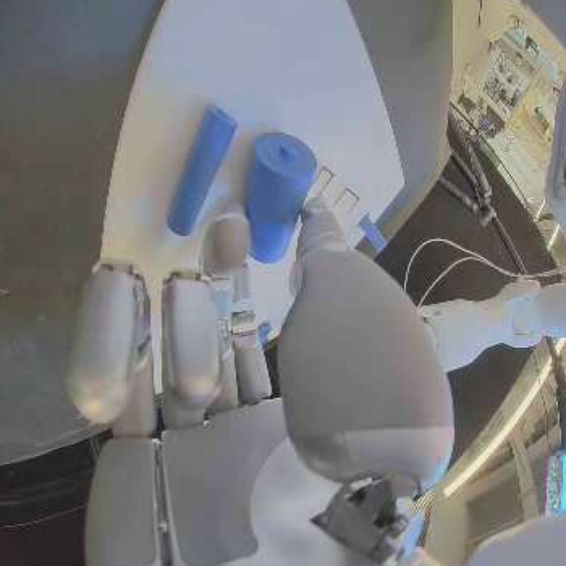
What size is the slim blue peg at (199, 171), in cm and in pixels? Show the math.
Physical span ≈ 4.9 cm
Opposite edges: (176, 234), (223, 111)
Span in pixels = √((223 − 176)² + (234 − 111)²) = 132 px
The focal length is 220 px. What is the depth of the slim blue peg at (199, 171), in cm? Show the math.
Depth = focal length × physical span / span in pixels = 220 × 4.9 / 132 = 8.2 cm
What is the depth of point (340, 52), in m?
0.096
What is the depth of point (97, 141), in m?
0.063
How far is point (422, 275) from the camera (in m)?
0.632
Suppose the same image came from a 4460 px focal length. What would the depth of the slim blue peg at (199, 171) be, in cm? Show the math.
Depth = focal length × physical span / span in pixels = 4460 × 4.9 / 132 = 165.6 cm
